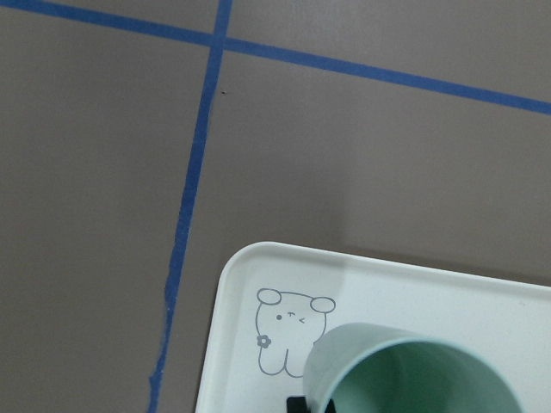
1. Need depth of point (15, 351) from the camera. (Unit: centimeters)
27.4
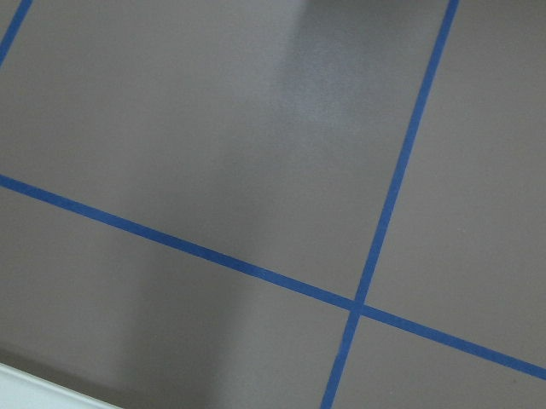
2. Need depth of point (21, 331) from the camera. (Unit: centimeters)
35.0
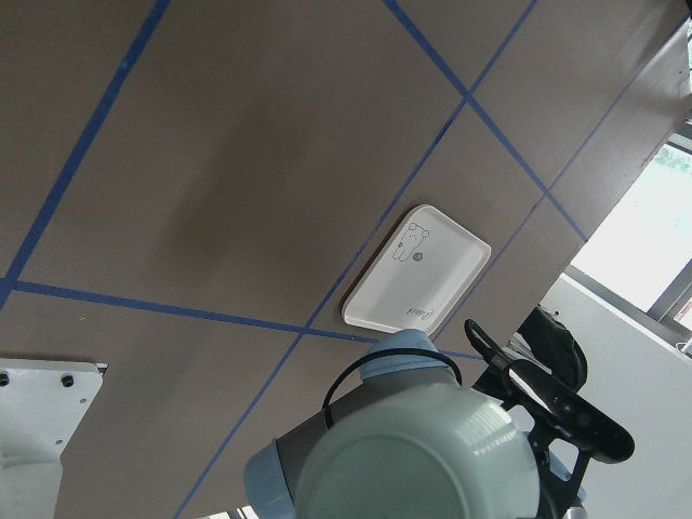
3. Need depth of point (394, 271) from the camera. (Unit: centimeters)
80.1
